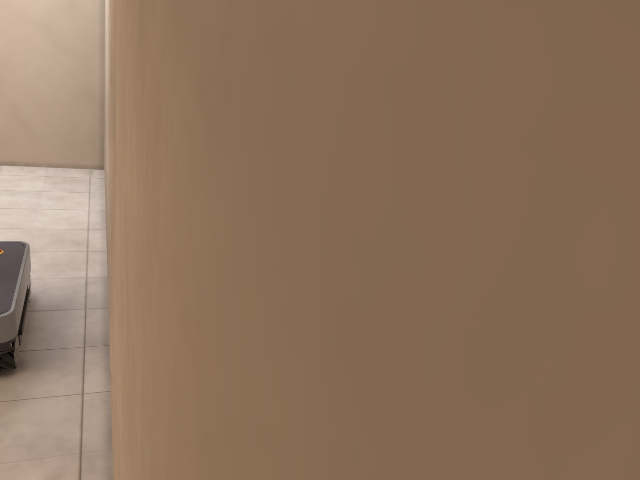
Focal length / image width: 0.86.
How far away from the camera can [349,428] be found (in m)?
0.10

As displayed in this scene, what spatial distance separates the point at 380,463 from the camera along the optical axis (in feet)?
0.31

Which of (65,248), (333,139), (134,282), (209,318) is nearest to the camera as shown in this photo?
(333,139)

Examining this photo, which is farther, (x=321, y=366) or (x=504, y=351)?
(x=321, y=366)

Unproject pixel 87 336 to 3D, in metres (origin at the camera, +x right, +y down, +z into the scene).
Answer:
(-1.022, 0.424, 2.436)

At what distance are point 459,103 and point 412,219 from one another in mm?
19

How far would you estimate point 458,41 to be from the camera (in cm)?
7.3

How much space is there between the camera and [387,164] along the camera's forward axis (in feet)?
0.30

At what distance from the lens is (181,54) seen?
31.6 cm

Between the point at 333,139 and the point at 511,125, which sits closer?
the point at 511,125

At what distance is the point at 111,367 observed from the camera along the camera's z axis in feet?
6.66

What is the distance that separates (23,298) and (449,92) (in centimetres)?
256.3

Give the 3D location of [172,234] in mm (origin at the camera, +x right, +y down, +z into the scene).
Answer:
(-95, -4, 356)

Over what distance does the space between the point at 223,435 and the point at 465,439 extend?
158mm

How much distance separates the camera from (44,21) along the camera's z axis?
3762 millimetres

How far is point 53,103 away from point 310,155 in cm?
443.3

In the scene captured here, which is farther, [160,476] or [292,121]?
[160,476]

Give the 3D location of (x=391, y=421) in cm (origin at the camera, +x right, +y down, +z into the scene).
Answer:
(1.2, 2.9, 9.0)

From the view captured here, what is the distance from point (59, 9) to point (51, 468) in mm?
3158

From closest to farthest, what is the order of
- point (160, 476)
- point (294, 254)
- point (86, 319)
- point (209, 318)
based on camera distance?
point (294, 254), point (209, 318), point (160, 476), point (86, 319)

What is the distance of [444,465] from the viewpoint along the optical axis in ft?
0.25

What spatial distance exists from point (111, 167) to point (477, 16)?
6.845 ft

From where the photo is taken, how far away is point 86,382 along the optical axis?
2177 millimetres
